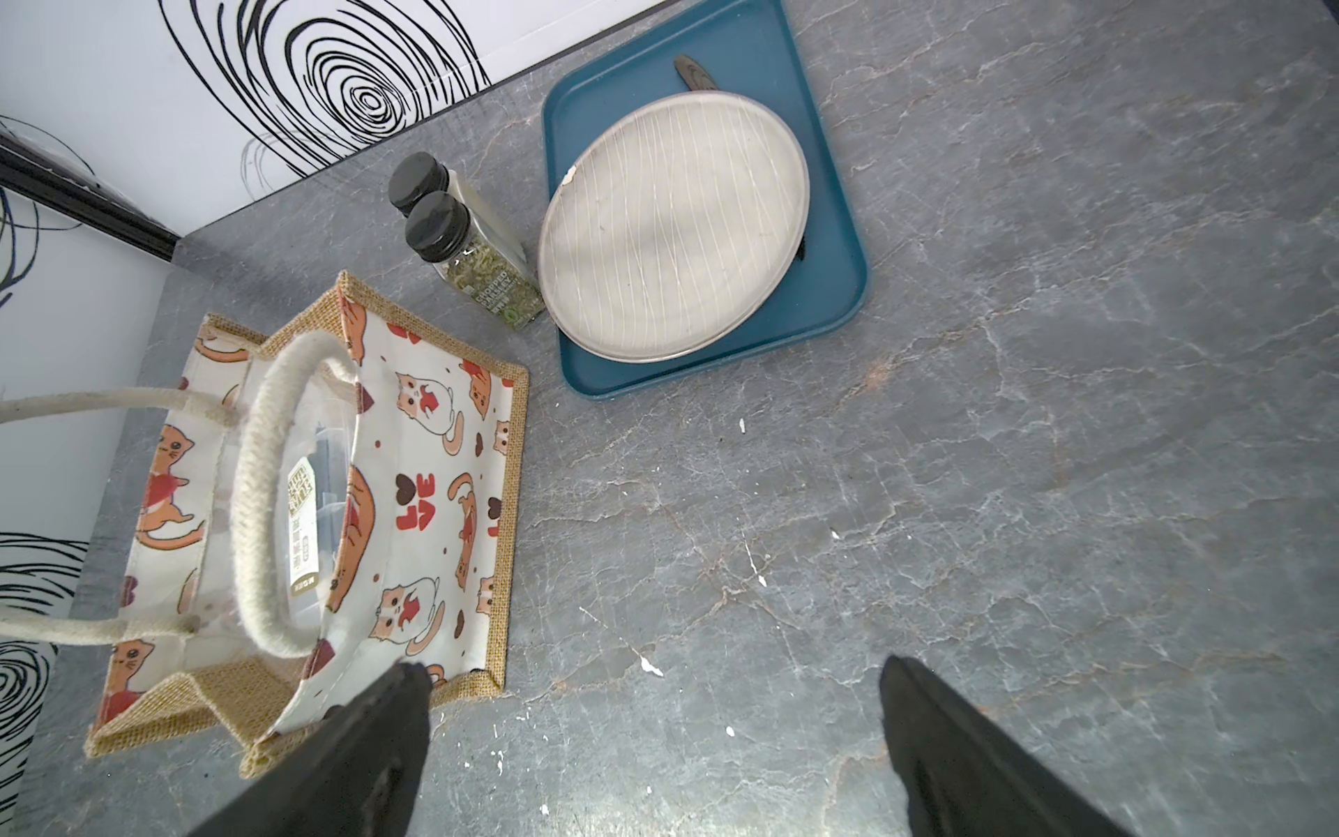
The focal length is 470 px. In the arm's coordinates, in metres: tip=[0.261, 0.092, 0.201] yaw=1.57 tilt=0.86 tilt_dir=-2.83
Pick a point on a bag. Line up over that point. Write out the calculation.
Bag: pixel (434, 450)
Going straight down, the gripper lands at: (773, 628)
Gap right in the image ≈ -0.175 m
Gap up in the image ≈ 0.089 m
Image right, in the arm's axes = (cos(yaw), sin(yaw)) = (cos(1.57), sin(1.57)) = (0.001, 1.000)
Image up, in the arm's axes = (-sin(yaw), cos(yaw)) = (-1.000, 0.001)
Move = gap right × image right + gap up × image up = -0.175 × (0.001, 1.000) + 0.089 × (-1.000, 0.001) = (-0.089, -0.175) m
New position = tip + move = (0.261, 0.092) + (-0.089, -0.175) = (0.172, -0.083) m
Length of the move = √((-0.089)² + (-0.175)²) = 0.196 m
Lined up before the move (within 0.02 m)? 0.196 ≥ 0.02, so no
